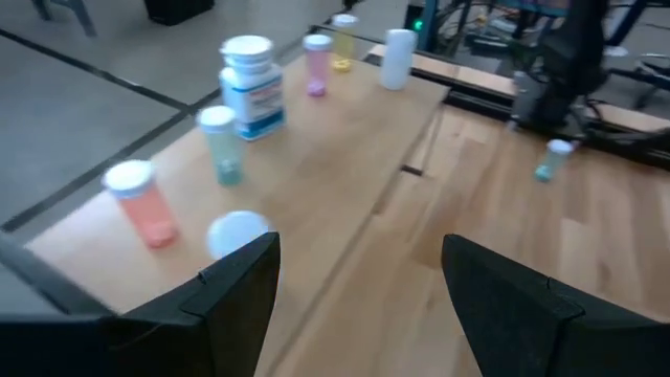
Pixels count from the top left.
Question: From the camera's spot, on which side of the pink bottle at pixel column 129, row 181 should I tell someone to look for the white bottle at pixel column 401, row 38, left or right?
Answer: Right.

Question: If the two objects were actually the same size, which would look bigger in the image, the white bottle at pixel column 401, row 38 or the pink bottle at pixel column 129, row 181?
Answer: The pink bottle.

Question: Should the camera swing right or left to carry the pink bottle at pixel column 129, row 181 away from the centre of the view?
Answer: Right.

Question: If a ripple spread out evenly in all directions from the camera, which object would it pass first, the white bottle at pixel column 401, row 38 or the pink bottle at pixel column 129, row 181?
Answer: The pink bottle.

